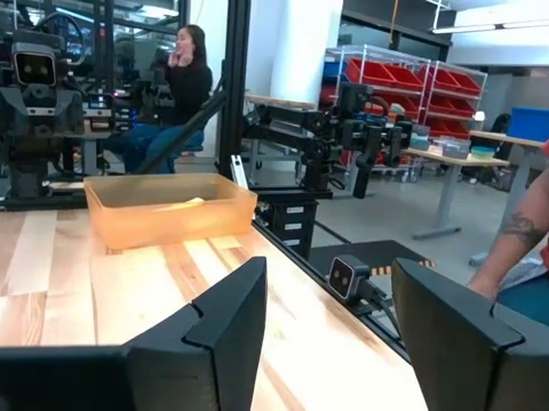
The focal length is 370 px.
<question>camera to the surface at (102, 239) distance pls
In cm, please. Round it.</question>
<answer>roughly 57 cm</answer>
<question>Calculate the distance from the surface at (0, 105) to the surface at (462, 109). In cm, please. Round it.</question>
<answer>roughly 610 cm</answer>
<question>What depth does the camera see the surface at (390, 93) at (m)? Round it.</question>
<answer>roughly 4.91 m</answer>
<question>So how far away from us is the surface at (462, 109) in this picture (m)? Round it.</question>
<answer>roughly 5.49 m</answer>
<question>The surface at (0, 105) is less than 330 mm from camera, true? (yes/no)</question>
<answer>no</answer>
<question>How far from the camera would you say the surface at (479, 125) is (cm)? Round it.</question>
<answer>roughly 558 cm</answer>
